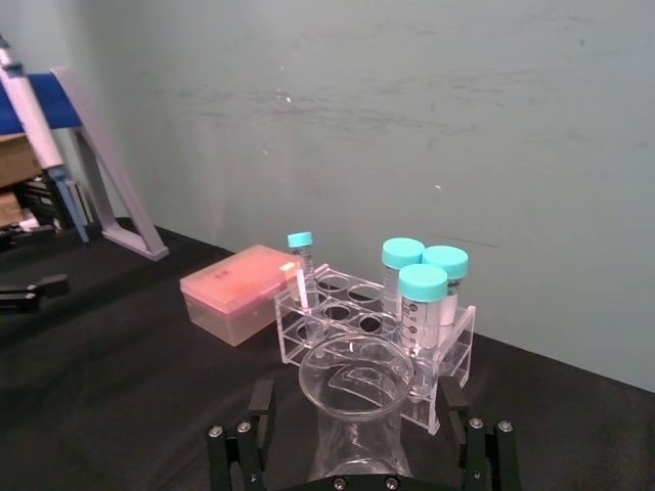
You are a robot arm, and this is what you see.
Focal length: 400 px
[request] Check whether the surface at (124, 358) lies at a greater depth than the surface at (389, 174).
[A] No
[B] Yes
[reply] A
[request] camera to the surface at (551, 422) distance pls
[A] 16.1 centimeters
[B] 60.3 centimeters
[C] 31.2 centimeters
[reply] C
[request] So how far away from us is the surface at (335, 37) in this picture?
[A] 109.4 centimeters
[B] 69.0 centimeters
[C] 27.5 centimeters
[D] 43.6 centimeters
[reply] B
[request] Distance of the surface at (79, 45) from the lens?
[A] 198.9 centimeters
[B] 121.3 centimeters
[reply] B
[request] Along the viewing direction, how far away is the surface at (411, 57)?
[A] 127.0 centimeters
[B] 62.5 centimeters
[reply] B
[request] What depth would a depth sensor at the camera report for the surface at (131, 129)?
[A] 512.7 centimeters
[B] 121.6 centimeters
[C] 249.7 centimeters
[reply] B
